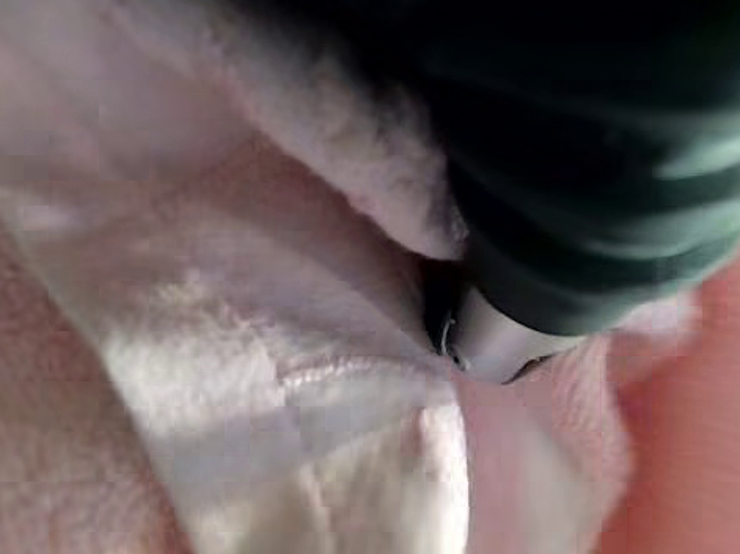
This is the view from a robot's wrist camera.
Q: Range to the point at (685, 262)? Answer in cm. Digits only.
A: 7.3
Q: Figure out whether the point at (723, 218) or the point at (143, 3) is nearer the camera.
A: point at (723, 218)
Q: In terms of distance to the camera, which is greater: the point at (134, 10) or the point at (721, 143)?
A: point at (134, 10)
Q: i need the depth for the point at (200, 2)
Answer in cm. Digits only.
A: 8.2
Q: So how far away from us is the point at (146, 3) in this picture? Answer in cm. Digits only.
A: 8.5
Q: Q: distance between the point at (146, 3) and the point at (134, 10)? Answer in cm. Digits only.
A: 0.4
